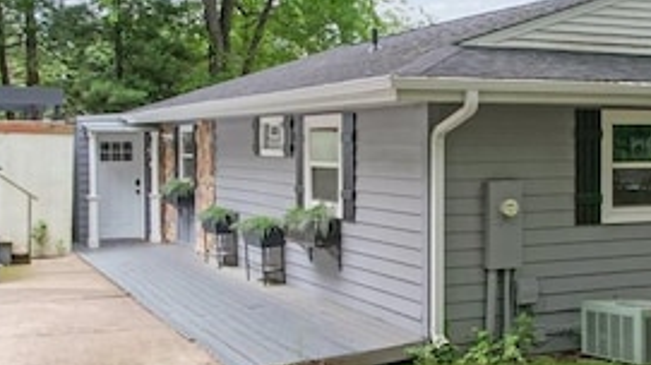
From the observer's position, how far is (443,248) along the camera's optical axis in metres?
7.97

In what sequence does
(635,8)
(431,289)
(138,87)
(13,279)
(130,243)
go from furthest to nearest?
(138,87) > (130,243) > (13,279) > (635,8) > (431,289)

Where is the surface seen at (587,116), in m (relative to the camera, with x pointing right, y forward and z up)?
(2.26, 8.46, 0.57)

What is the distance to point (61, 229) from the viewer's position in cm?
1578

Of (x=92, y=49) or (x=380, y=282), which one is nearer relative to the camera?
(x=380, y=282)

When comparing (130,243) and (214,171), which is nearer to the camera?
(214,171)

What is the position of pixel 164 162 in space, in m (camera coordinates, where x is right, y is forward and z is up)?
(-2.70, 17.46, 0.32)

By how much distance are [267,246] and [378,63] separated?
2872 mm

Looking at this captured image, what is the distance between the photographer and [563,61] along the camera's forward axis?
877 cm

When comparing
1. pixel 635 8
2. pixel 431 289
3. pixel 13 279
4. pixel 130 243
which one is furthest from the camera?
pixel 130 243

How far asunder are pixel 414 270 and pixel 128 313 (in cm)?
330

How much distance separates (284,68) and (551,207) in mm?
7680

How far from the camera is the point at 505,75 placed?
7.81 metres

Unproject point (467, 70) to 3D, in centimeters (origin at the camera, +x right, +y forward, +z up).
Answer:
(112, 781, 87)

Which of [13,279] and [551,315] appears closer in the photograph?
[551,315]

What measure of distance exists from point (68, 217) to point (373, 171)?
8133 millimetres

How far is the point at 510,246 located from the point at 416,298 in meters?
0.90

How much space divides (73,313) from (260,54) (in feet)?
61.9

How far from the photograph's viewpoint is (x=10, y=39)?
87.9 ft

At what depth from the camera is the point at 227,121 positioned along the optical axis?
14025 mm

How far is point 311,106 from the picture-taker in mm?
9800

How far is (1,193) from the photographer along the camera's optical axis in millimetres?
15238

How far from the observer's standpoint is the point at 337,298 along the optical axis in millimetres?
9853
